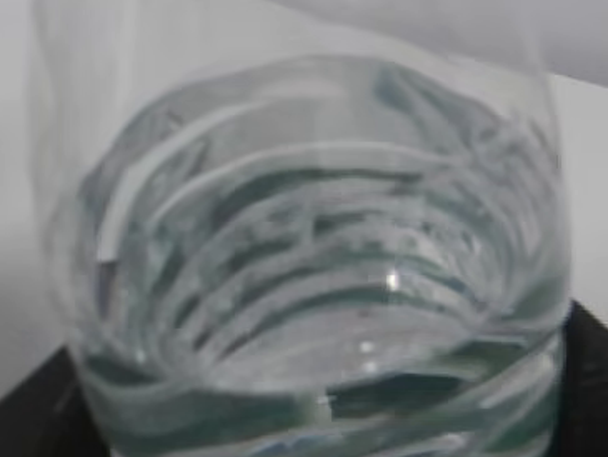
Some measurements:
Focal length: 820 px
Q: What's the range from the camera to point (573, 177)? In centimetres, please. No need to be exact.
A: 32cm.
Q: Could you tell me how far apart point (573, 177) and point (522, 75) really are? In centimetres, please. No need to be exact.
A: 7cm.
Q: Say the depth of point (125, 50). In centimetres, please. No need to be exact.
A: 40cm.
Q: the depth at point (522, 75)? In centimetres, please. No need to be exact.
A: 36cm.
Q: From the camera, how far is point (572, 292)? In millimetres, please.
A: 266mm.
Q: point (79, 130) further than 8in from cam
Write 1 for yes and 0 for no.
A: 1
